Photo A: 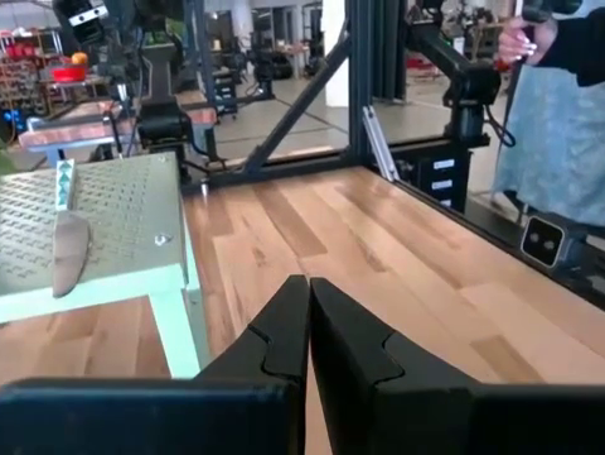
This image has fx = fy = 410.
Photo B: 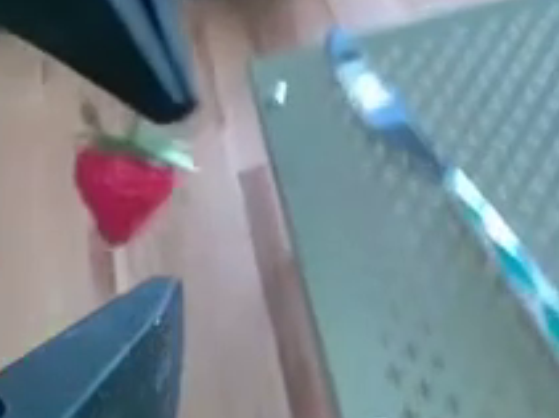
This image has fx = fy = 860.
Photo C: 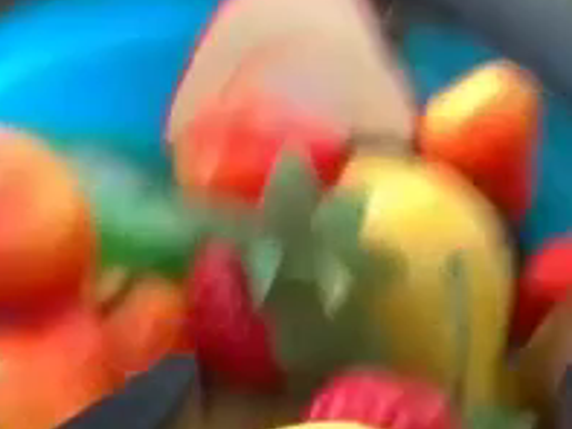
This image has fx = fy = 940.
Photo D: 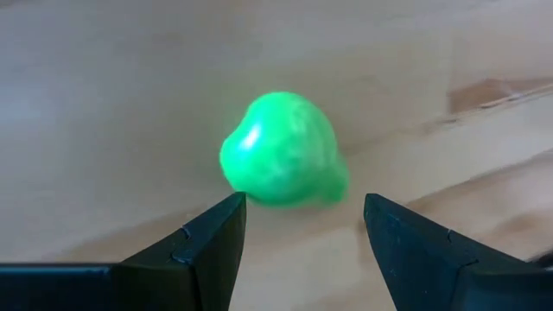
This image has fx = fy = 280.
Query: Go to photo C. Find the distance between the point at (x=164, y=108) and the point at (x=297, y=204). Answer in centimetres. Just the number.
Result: 7.6
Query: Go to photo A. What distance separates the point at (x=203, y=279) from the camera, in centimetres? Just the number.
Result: 47.8
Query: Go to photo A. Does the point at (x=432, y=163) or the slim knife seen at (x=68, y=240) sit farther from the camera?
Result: point at (x=432, y=163)
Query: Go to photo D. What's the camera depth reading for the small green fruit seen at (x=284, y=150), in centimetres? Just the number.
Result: 10.1
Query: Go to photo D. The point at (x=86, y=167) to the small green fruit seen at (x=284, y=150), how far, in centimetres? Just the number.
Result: 7.4
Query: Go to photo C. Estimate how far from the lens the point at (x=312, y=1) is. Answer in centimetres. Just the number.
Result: 21.5
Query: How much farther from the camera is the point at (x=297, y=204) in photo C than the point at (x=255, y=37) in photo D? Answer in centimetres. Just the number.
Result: 6.0
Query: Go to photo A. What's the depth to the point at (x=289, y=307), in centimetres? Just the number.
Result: 8.5
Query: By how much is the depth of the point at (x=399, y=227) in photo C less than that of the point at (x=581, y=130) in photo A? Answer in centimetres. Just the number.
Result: 228.1
